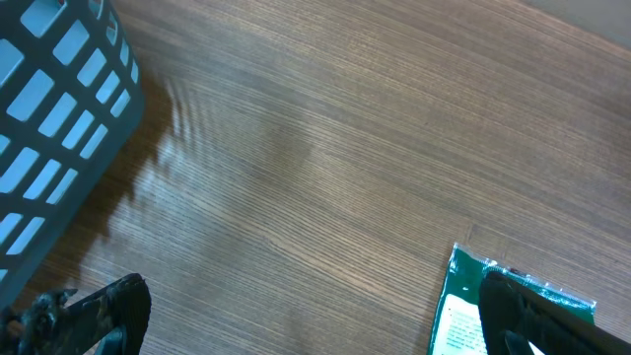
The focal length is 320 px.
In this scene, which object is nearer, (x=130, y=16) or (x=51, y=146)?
(x=51, y=146)

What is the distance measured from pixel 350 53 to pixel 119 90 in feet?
0.697

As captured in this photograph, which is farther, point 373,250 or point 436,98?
point 436,98

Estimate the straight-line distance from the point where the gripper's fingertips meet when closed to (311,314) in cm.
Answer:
17.7

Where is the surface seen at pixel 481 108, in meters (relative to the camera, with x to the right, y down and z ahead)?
(0.169, -0.071, 0.325)

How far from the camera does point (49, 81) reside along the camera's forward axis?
169mm

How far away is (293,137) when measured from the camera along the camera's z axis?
296 millimetres

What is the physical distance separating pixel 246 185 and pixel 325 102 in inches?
4.34

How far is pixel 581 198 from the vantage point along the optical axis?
30.9 centimetres

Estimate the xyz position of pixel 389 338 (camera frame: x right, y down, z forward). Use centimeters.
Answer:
(6.0, 12.9, 25.6)

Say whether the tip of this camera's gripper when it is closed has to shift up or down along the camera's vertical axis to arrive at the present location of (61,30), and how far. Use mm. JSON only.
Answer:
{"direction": "up", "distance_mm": 110}

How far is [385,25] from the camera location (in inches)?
13.47

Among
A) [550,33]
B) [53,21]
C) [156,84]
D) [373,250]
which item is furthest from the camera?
[550,33]

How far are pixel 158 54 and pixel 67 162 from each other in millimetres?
145

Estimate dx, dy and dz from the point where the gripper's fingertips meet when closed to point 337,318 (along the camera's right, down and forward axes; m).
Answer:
(0.018, 0.079, 0.162)

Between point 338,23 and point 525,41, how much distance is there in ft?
0.698

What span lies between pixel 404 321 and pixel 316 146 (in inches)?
6.59

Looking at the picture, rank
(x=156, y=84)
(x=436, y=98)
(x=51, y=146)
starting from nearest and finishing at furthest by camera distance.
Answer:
(x=51, y=146) → (x=156, y=84) → (x=436, y=98)

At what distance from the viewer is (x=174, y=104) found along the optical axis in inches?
11.54

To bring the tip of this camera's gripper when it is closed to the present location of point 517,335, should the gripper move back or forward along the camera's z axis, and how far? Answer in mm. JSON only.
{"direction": "back", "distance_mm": 20}

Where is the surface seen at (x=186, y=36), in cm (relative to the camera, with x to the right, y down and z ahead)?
(-12.8, -14.0, 31.4)

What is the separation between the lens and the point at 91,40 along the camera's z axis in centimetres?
18.4

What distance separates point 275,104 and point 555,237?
0.290 meters

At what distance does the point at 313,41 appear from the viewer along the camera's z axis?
32.7 cm

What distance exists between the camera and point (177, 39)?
1.025 ft

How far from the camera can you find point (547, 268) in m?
0.286

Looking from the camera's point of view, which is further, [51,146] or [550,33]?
[550,33]
